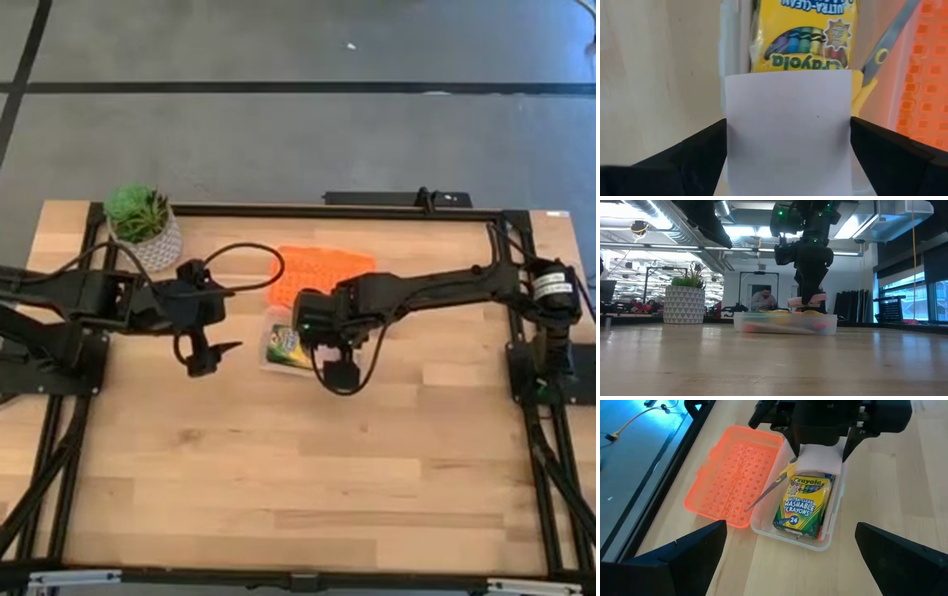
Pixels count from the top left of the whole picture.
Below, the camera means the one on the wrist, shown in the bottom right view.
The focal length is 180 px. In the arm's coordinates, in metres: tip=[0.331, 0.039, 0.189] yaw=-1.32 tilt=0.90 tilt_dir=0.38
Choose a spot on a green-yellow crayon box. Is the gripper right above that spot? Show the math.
Green-yellow crayon box: pixel (802, 503)
Where the gripper would land: (803, 575)
Offset right in the image ≈ 0.009 m
Offset up in the image ≈ 0.103 m
Image right, in the arm's axes = (cos(yaw), sin(yaw)) = (cos(-1.32), sin(-1.32)) = (0.248, -0.969)
Image up, in the arm's axes = (-sin(yaw), cos(yaw)) = (0.969, 0.248)
Move = offset right × image right + offset up × image up = 0.009 × (0.248, -0.969) + 0.103 × (0.969, 0.248) = (0.102, 0.017) m
Goal = tip + move = (0.331, 0.039) + (0.102, 0.017) = (0.433, 0.056) m
Distance to move = √(0.102² + 0.017²) = 0.103 m
Lined up (within 0.02 m)? 0.103 ≥ 0.02, so no
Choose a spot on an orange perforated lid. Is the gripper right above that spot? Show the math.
Orange perforated lid: pixel (736, 473)
Where the gripper would land: (803, 575)
Offset right in the image ≈ -0.126 m
Offset up in the image ≈ 0.205 m
Image right, in the arm's axes = (cos(yaw), sin(yaw)) = (cos(-1.32), sin(-1.32)) = (0.248, -0.969)
Image up, in the arm's axes = (-sin(yaw), cos(yaw)) = (0.969, 0.248)
Move = offset right × image right + offset up × image up = -0.126 × (0.248, -0.969) + 0.205 × (0.969, 0.248) = (0.167, 0.173) m
Goal = tip + move = (0.331, 0.039) + (0.167, 0.173) = (0.498, 0.212) m
Distance to move = √(0.167² + 0.173²) = 0.240 m
Lined up (within 0.02 m)? 0.240 ≥ 0.02, so no
